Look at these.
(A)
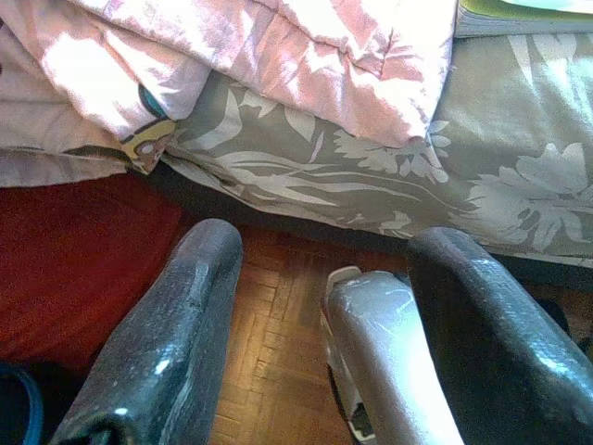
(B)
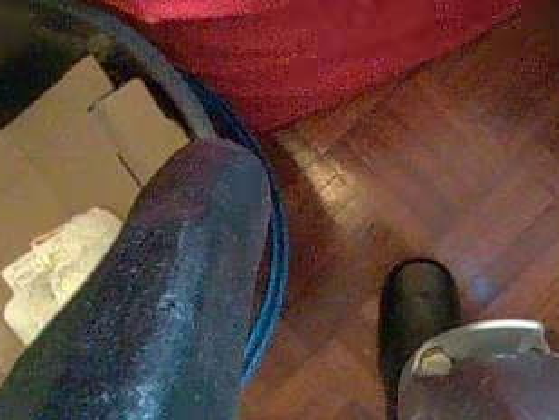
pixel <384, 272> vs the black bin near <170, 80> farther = Pixel <384, 272>
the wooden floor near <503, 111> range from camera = 63.7 cm
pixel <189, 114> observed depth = 38.8 cm
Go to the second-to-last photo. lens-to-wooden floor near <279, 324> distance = 66.3 cm
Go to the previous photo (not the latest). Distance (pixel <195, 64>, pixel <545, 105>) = 24.7 cm
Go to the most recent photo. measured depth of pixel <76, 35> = 44.5 cm
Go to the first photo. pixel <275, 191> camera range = 39.8 cm
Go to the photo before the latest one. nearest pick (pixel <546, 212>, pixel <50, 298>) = Pixel <546, 212>
